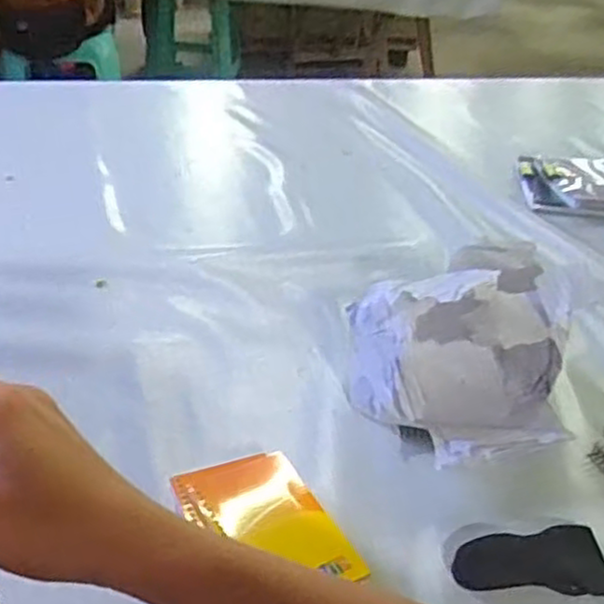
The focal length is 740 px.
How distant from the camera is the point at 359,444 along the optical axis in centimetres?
63.3

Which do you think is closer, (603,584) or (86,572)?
(86,572)

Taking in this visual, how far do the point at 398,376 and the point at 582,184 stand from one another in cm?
54.3

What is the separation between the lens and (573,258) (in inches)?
35.14

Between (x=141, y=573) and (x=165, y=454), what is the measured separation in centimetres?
39.1

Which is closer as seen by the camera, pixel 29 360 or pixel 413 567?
pixel 413 567

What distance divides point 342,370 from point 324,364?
0.019 metres

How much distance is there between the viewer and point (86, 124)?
1195 millimetres

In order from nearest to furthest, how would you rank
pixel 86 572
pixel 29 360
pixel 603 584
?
1. pixel 86 572
2. pixel 603 584
3. pixel 29 360

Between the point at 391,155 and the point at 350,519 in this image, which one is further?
the point at 391,155

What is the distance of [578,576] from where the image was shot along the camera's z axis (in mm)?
520

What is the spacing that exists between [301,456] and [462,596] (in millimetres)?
178

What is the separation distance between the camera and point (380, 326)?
1.984 ft

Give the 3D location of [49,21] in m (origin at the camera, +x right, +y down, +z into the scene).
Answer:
(-0.654, -0.708, 2.039)

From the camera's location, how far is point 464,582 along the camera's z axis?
0.517 meters

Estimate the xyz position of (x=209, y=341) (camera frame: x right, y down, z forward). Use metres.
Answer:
(-0.094, 0.044, 0.751)

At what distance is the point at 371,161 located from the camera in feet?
3.639

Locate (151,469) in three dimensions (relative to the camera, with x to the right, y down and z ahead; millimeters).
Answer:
(-132, 149, 633)

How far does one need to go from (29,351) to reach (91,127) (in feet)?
1.813

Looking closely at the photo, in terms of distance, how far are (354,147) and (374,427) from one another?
602 millimetres

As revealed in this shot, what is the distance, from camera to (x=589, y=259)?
92.1 centimetres

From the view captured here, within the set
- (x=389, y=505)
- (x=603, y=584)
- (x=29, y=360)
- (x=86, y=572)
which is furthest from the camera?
(x=29, y=360)

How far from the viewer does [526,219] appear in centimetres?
97.4
